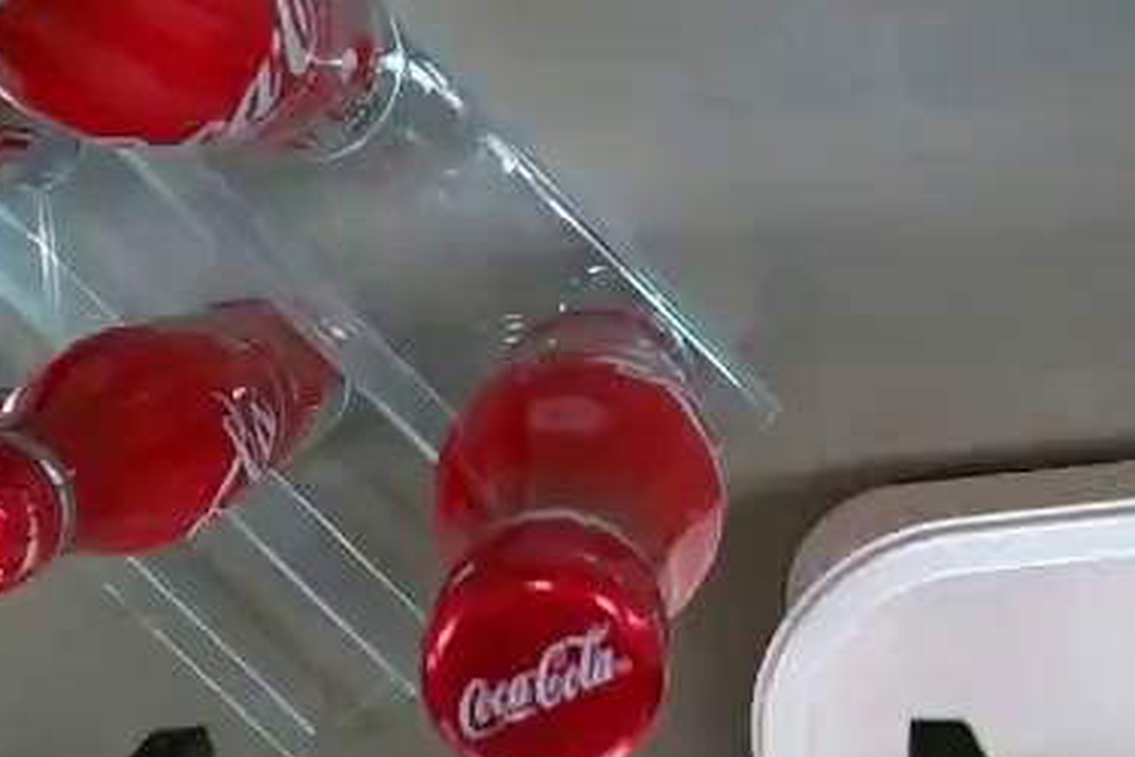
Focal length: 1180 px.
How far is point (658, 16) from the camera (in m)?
0.45
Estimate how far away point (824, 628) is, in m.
0.33
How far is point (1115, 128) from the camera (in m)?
0.45
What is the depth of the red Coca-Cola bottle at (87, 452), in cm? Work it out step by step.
Physical size: about 4.3 cm
Edge pixels: (36, 377), (152, 547)
Apparent size = sqrt((152 - 36)^2 + (547 - 377)^2) = 206 px
Depth = focal length * physical size / apparent size = 1180 * 4.3 / 206 = 24.6 cm
